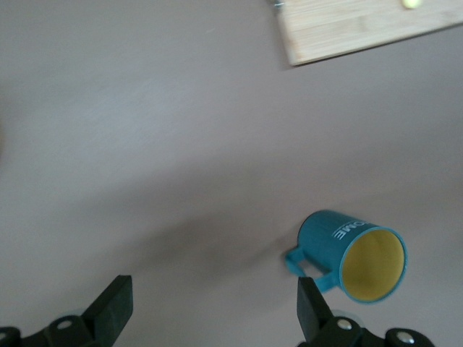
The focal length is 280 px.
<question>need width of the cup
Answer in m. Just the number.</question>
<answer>0.074</answer>
